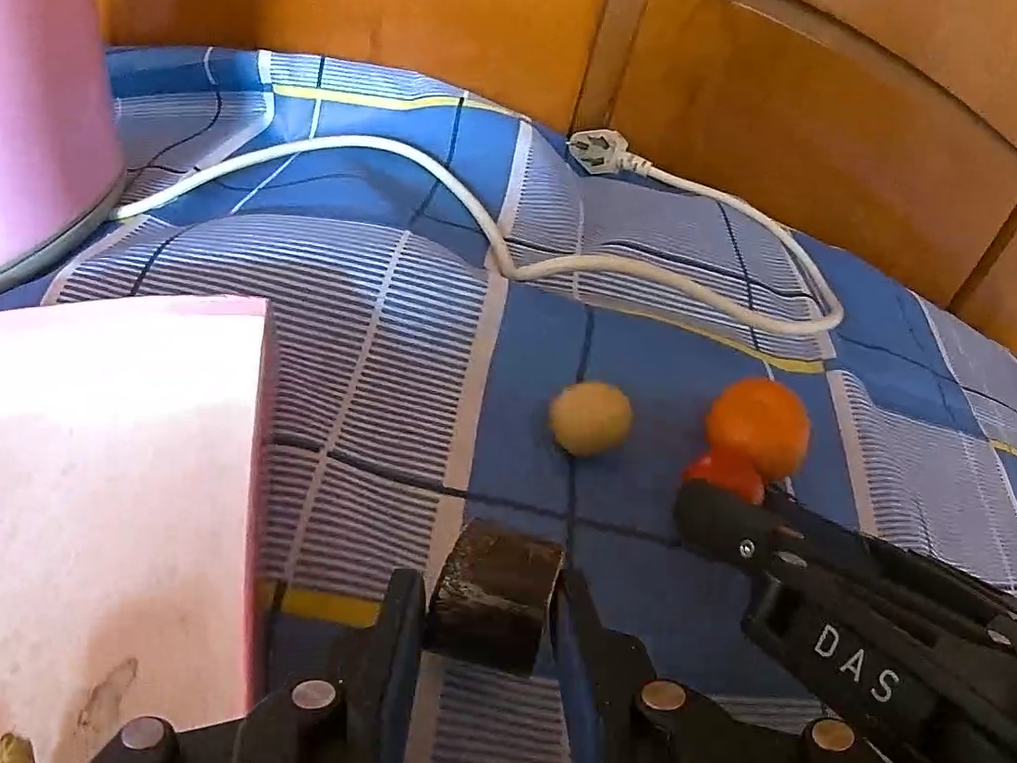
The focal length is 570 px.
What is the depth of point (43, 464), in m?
0.139
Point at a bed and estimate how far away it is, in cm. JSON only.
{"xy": [659, 222], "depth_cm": 28.2}
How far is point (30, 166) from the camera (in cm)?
16.0
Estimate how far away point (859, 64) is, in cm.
25.7
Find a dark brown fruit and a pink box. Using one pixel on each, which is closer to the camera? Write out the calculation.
Dark brown fruit: pixel (496, 595), depth ≈ 11.2 cm
Pink box: pixel (26, 494), depth ≈ 13.2 cm
Compare the depths: 11.2 < 13.2
Closer: dark brown fruit
